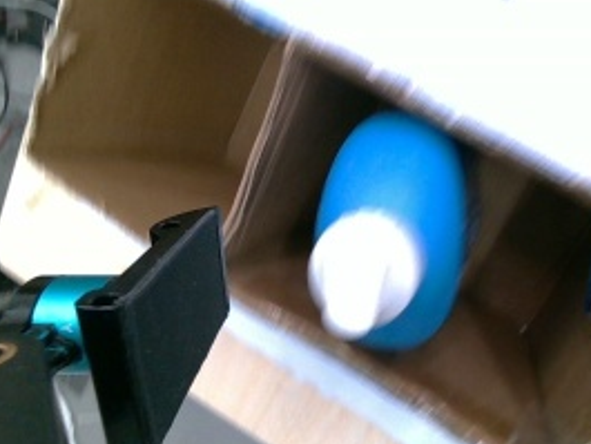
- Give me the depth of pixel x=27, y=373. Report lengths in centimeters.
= 6.6
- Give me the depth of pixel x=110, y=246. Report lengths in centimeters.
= 43.8
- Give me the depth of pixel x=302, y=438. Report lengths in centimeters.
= 38.7
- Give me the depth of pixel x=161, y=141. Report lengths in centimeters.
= 31.7
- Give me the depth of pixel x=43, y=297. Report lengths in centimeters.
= 8.6
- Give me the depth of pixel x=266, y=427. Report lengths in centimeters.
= 39.8
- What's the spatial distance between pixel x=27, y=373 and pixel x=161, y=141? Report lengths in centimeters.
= 26.5
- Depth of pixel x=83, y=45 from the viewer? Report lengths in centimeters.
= 24.2
